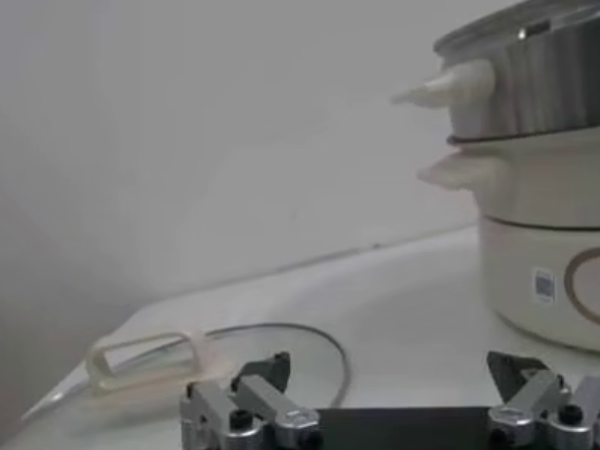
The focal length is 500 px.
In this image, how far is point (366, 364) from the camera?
0.380 m

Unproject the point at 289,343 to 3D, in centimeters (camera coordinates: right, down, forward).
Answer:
(-0.9, 10.9, 46.0)

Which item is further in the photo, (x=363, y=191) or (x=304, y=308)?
(x=363, y=191)

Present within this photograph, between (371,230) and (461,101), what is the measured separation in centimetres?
40.8

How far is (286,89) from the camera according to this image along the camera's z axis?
0.670 metres

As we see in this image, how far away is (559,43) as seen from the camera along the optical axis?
0.813 ft

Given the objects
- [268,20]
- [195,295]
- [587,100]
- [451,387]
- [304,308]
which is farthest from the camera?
[195,295]

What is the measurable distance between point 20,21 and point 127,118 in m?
0.166

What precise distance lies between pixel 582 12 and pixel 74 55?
0.623m

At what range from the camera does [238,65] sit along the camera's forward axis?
66.8 centimetres

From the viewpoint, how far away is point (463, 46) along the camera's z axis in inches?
12.17

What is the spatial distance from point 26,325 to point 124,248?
189 mm

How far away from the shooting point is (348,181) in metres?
0.691

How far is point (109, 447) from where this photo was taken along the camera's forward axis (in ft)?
1.217

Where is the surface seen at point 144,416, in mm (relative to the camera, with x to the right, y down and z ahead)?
(-122, 152, 406)

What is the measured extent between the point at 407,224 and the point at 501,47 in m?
0.431

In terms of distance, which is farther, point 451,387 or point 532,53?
point 451,387

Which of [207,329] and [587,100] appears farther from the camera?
[207,329]

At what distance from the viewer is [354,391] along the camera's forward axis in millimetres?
347

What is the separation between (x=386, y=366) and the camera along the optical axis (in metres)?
0.370

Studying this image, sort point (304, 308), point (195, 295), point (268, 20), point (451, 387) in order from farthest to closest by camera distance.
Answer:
point (195, 295)
point (268, 20)
point (304, 308)
point (451, 387)

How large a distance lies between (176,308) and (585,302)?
0.525 meters

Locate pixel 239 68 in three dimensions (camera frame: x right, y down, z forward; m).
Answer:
(-0.076, -0.203, 0.669)
